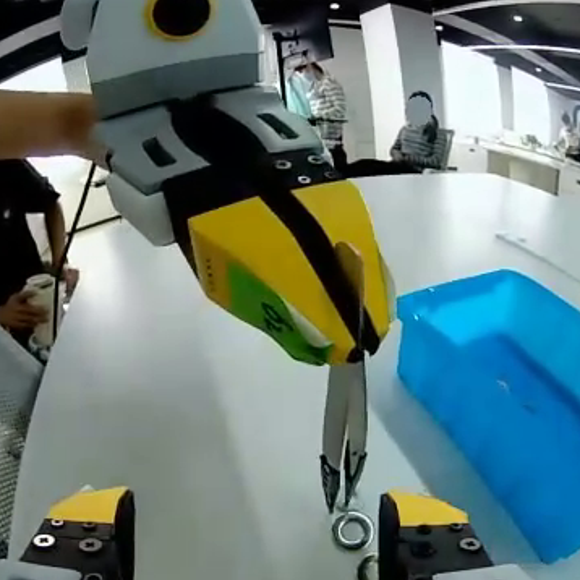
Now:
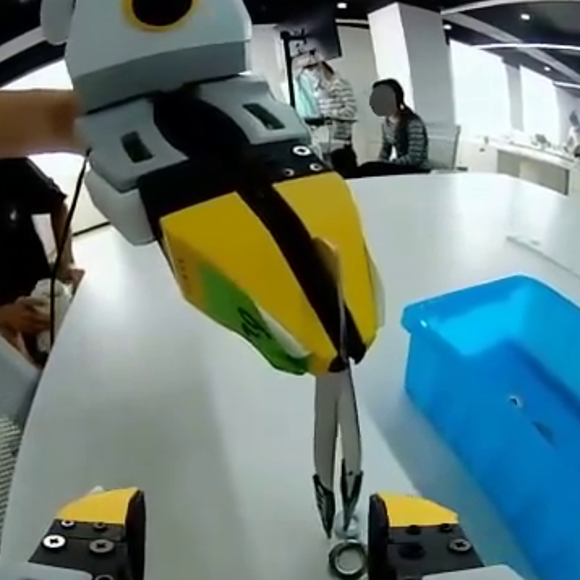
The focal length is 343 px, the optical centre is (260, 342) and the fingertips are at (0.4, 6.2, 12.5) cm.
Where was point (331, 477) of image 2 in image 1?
[338, 458]
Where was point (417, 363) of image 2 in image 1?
[409, 351]
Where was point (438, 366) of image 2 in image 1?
[429, 354]
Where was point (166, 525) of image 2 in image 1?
[170, 507]
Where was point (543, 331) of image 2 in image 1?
[529, 321]
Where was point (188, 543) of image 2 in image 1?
[195, 523]
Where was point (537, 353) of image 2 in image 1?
[523, 343]
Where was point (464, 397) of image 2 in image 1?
[455, 383]
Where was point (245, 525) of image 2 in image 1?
[250, 503]
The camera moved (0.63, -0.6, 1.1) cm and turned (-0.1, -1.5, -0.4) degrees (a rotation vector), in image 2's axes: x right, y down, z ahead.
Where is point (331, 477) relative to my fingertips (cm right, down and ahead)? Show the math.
Same point in image 1: (338, 458)
Lens distortion: too large to triangulate
Depth ≈ 10.5 cm
Right of the camera ≈ 2.3 cm
Down from the camera ≈ 4.4 cm
From the fingertips = (right, down, depth) − fingertips = (2.3, 4.4, 10.5) − (0.4, 6.2, 12.5) = (1.9, -1.8, -2.0) cm
Would closing now pinch that exact spot? maybe
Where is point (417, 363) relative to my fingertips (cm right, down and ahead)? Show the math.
Same point in image 1: (409, 351)
Lens distortion: too large to triangulate
Depth ≈ 16.9 cm
Right of the camera ≈ 8.3 cm
Down from the camera ≈ 1.1 cm
From the fingertips = (right, down, depth) − fingertips = (8.3, 1.1, 16.9) − (0.4, 6.2, 12.5) = (7.9, -5.1, 4.4) cm
Would closing now pinch that exact spot? no
